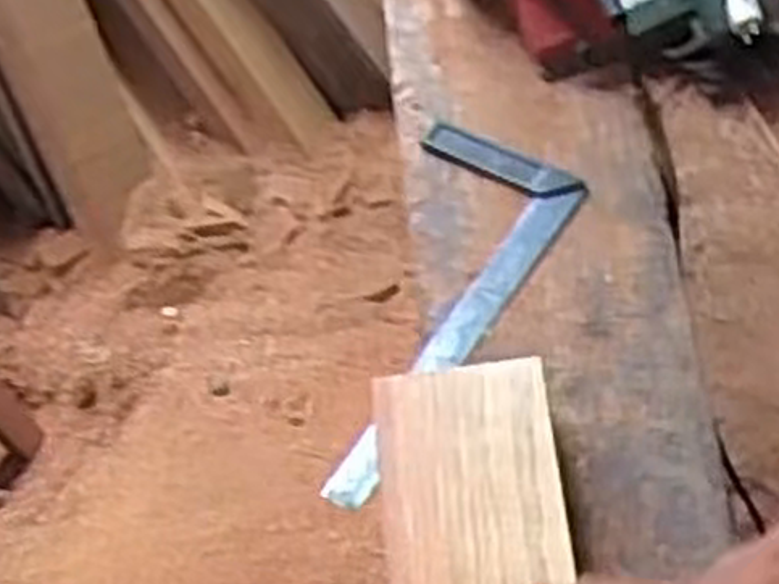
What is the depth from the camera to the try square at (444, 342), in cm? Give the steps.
Opposite edges: (504, 146), (357, 511)
Actual span across the line of sight ≈ 27.4 cm
Apparent span = √((504 - 357)² + (511 - 146)²) = 393 px
Focal length ≈ 1280 px
Depth = focal length × actual span / apparent span = 1280 × 27.4 / 393 = 89.2 cm
